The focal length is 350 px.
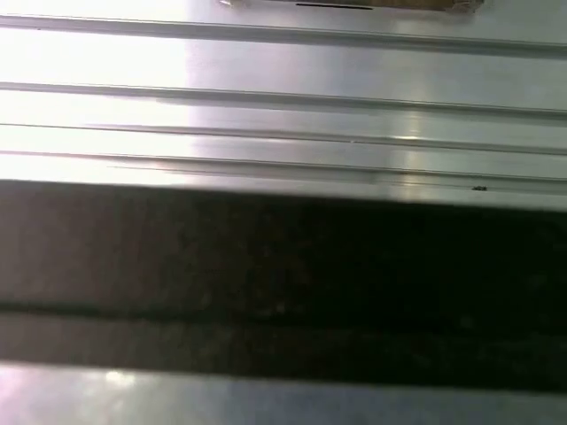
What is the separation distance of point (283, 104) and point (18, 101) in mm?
155

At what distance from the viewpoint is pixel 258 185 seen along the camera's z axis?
8.00 inches

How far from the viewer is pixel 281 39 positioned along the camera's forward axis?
0.203 m

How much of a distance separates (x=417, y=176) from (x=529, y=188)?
0.067 m

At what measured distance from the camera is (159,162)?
0.204 m

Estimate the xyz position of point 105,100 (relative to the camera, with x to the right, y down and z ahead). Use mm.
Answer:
(-102, -67, 203)

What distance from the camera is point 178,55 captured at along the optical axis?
0.202 meters

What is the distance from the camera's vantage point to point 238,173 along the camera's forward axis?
8.02 inches

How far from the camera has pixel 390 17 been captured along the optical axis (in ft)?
0.667

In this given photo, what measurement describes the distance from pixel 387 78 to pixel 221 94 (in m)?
0.097

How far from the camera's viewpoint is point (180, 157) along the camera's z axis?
0.666ft

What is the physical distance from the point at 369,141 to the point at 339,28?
68mm

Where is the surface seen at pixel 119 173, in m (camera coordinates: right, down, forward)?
(-0.094, -0.025, 0.202)

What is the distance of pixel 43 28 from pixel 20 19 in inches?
0.54

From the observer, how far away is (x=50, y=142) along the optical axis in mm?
202

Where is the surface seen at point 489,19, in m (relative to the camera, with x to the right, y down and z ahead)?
(0.122, -0.116, 0.204)

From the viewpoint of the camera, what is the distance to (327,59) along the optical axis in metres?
0.203

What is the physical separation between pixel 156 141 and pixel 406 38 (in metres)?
0.157
